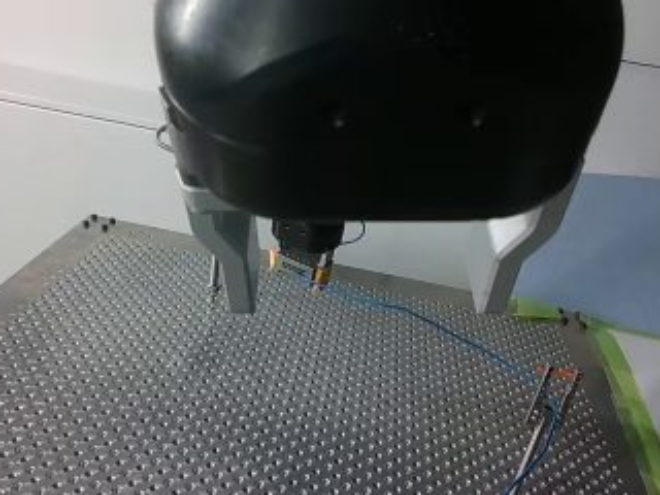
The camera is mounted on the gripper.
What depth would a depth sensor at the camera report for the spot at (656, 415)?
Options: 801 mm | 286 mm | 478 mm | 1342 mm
801 mm

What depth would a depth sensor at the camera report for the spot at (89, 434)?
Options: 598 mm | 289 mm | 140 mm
598 mm

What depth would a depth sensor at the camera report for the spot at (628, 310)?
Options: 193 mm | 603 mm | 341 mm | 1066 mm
1066 mm

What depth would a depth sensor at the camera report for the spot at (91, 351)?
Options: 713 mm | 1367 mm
713 mm

